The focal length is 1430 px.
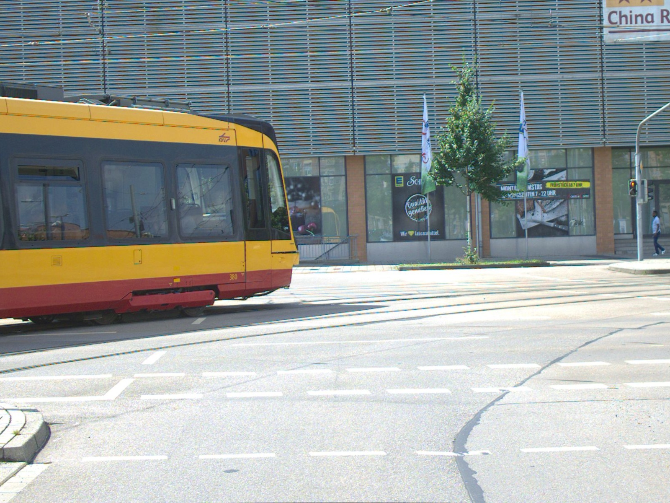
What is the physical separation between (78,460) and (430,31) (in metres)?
53.9

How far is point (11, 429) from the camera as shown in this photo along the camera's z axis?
32.0 feet

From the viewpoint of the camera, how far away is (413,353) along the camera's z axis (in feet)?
51.4

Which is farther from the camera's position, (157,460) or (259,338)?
(259,338)

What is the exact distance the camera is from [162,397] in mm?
12206

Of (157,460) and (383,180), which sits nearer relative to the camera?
(157,460)

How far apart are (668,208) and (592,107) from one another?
6282mm

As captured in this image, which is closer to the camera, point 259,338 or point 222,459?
point 222,459

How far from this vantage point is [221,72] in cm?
6204

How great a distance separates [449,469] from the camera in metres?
8.80

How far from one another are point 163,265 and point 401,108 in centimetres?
4049

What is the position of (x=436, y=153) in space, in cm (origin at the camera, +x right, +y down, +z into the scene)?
(424, -406, 5977)

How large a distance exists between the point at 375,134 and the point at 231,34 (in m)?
7.59

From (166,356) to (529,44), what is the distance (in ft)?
157

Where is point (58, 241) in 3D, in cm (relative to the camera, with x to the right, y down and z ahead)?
(-389, -14, 2019)

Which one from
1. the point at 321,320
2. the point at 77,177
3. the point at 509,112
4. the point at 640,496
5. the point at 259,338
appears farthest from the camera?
the point at 509,112

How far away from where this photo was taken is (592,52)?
61.3 metres

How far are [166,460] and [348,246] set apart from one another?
53.5 m

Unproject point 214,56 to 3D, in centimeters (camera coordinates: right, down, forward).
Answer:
(-523, -837, 6207)

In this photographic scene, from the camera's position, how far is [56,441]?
983 centimetres

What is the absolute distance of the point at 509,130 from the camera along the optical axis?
61.4 m

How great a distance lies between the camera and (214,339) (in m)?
18.2

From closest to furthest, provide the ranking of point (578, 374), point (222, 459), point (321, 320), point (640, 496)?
point (640, 496) < point (222, 459) < point (578, 374) < point (321, 320)
